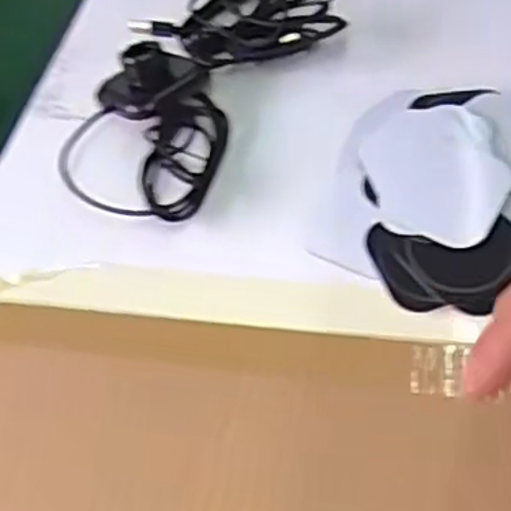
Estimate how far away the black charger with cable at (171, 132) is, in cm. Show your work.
Endpoints: (188, 56), (114, 215)
Real span ≈ 9.9 cm
Span in the image = √((188 - 114)² + (215 - 56)²) = 175 px
Focal length ≈ 830 px
Distance = focal length × real span / span in the image = 830 × 9.9 / 175 = 47.0 cm
